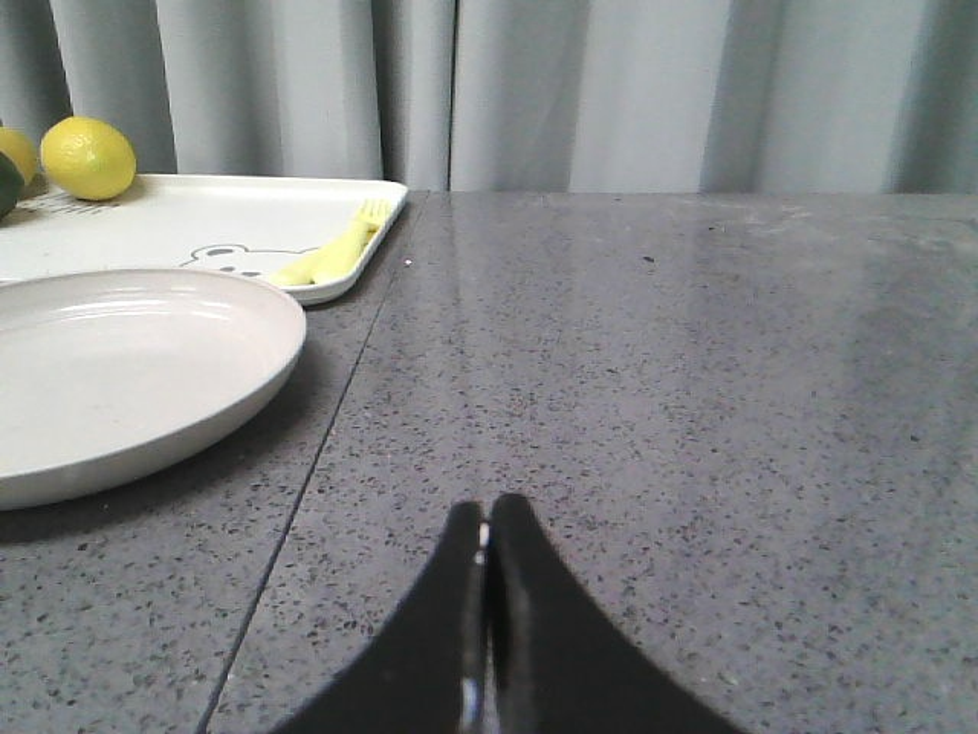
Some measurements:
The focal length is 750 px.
Operator: i need the depth for the small pale yellow fork near [333, 253]
A rough figure will do. Spell it out.
Robot: forty-eight centimetres
Operator: Tell me which way, left or right, the TCP should go for the faint printed bear near [231, 256].
Robot: left
Operator: How far must I push the gripper forward so the fingertips line up with the faint printed bear near [231, 256]? A rough figure will do. Spell it out.
Robot: forty centimetres
Operator: Relative to the gripper, is the small pale yellow fork near [333, 253] on the left? Reply YES or NO.
Robot: YES
